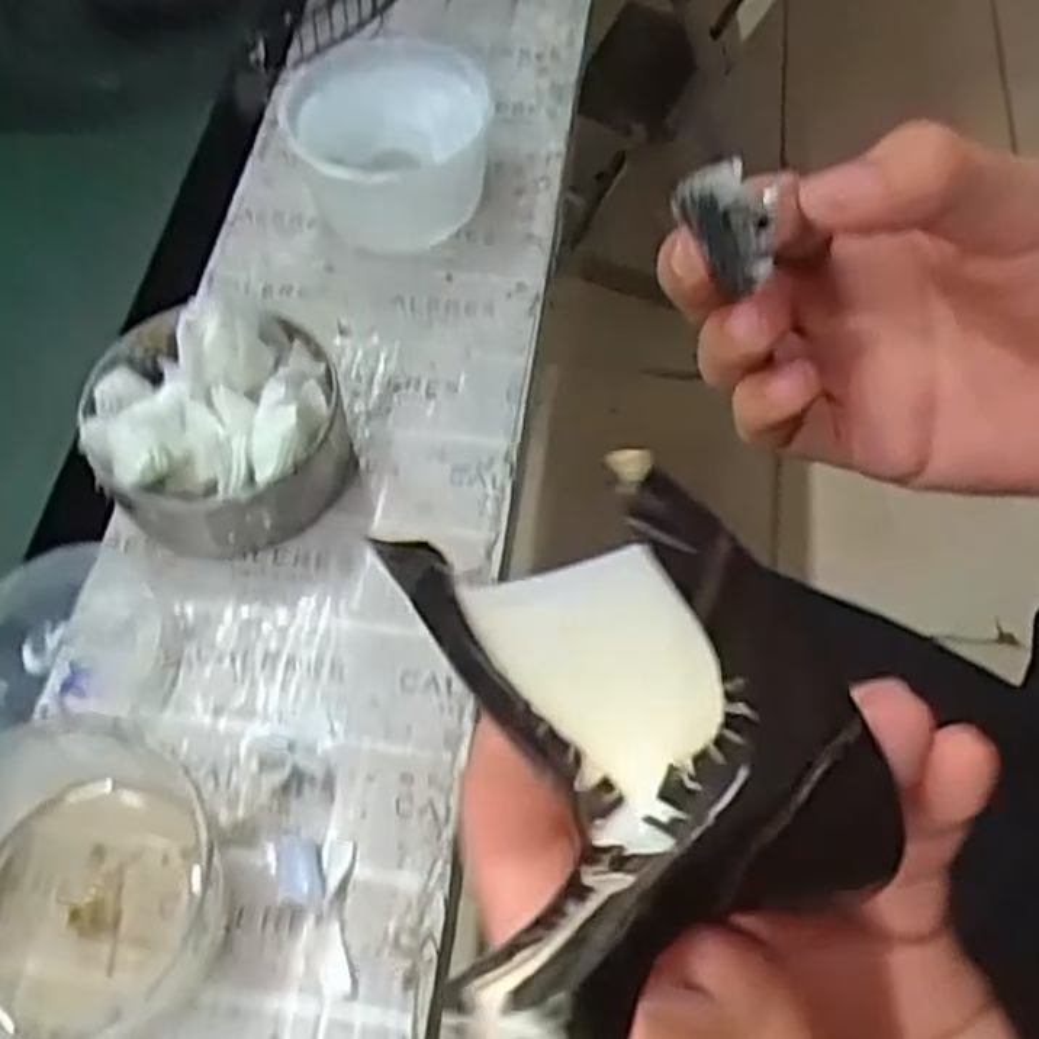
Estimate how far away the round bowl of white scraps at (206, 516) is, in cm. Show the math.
Opposite edges: (77, 420), (347, 420)
True size ≈ 12.9 cm
Size in pixels = 347 - 77 = 270 px
Focal length ≈ 1090 px
Depth = focal length × true size / size in pixels = 1090 × 12.9 / 270 = 52.1 cm
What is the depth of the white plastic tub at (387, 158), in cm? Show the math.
Opposite edges: (387, 37), (387, 253)
True size ≈ 12.2 cm
Size in pixels = 253 - 37 = 216 px
Depth = focal length × true size / size in pixels = 1090 × 12.2 / 216 = 61.6 cm
